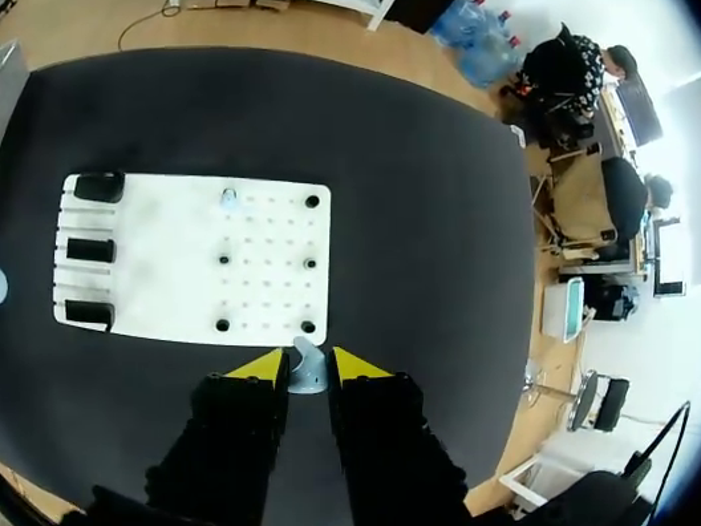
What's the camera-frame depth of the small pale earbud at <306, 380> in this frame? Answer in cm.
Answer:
Its depth is about 9.9 cm.
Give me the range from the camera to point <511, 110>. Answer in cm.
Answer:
Depth: 158.2 cm.
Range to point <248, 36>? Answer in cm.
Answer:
Close to 96.8 cm.
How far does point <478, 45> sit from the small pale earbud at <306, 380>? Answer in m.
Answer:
That's roughly 1.945 m.
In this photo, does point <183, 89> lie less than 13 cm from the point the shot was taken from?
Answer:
No
